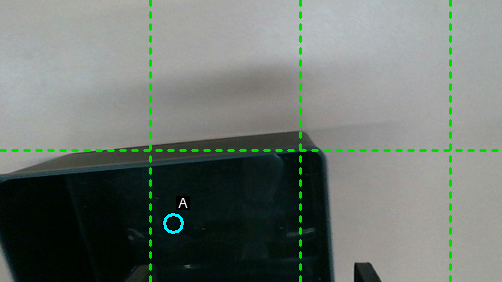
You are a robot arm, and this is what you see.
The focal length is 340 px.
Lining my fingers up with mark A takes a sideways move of 12.1 cm left.
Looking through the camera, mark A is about 42.5 cm away.
